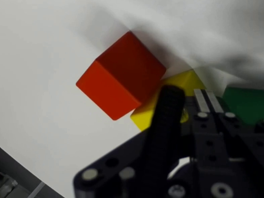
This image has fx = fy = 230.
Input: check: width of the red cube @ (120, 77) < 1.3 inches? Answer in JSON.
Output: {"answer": false}
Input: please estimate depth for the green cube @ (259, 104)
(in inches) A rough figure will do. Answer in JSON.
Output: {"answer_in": 7}
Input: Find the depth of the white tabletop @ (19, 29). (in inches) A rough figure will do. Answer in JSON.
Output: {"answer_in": 11}
